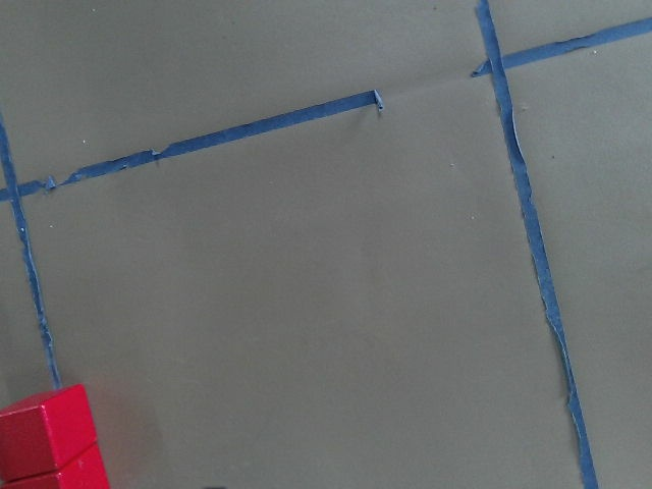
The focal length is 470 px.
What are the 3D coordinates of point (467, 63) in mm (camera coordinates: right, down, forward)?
(104, -133, 349)

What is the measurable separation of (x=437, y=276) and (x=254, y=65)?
215 millimetres

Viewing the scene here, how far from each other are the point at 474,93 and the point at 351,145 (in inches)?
3.84

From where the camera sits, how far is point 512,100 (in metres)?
0.346

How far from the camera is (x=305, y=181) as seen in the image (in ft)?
1.192

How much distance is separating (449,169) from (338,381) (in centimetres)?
18.2

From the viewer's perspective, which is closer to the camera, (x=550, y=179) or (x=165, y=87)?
(x=550, y=179)

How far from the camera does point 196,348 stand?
0.375m

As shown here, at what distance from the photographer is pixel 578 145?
34.2 cm

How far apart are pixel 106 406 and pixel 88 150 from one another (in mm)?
209

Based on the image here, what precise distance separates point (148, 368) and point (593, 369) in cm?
34.1

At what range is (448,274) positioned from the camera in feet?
1.160

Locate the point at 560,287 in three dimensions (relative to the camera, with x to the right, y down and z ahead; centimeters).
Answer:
(17.1, 3.3, 34.6)

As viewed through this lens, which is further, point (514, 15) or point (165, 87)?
point (165, 87)

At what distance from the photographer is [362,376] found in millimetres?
362

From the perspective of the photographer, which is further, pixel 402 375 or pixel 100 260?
pixel 100 260

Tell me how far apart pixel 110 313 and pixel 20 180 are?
13.3 centimetres

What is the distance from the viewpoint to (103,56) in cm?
37.8

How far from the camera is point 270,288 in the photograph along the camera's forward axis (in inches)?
14.49

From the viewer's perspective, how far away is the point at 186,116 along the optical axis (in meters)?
0.372

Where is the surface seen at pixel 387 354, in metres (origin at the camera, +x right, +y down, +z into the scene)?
(0.046, 0.085, 0.360)
